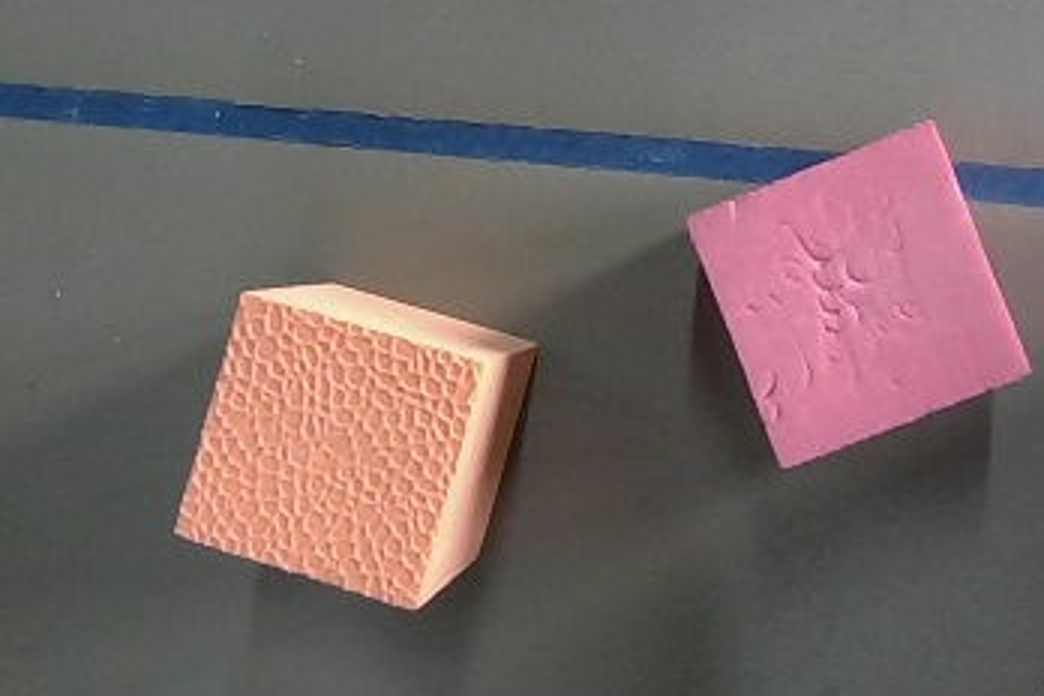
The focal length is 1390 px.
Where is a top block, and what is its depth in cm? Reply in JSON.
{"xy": [847, 271], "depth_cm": 31.0}
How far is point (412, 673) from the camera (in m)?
0.378
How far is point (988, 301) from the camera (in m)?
0.307
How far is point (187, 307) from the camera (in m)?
0.384
